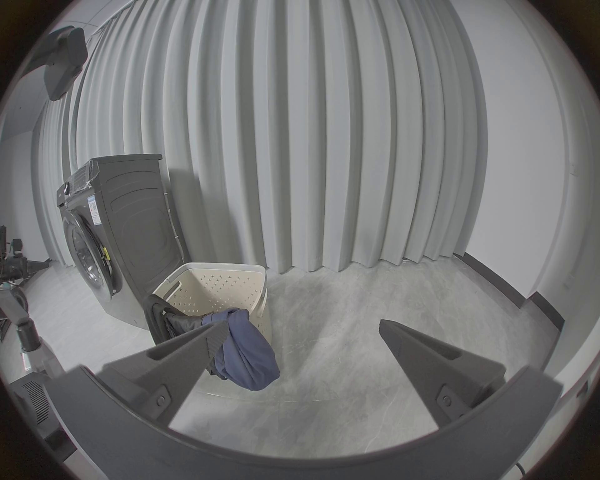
**Estimate the camera's range to point 393,117. Tell me briefly.**
It's about 70.6 centimetres away.

**What is the depth value of point 183,180? Tell me briefly.**
82.8 centimetres, roughly.

**How far apart, point to point, are point 393,117 and point 337,331? Tell me briefly.**
I'd say 116.4 centimetres.

**how far away is point 307,159 from point 183,180
Tell me briefly.**
They're about 75.2 centimetres apart.

**For this image, determine the depth of point 309,315. Tell me briefly.**
Close to 78.0 centimetres.

**Report the depth value at point 337,331. Tell me briefly.**
I'd estimate 68.2 centimetres.

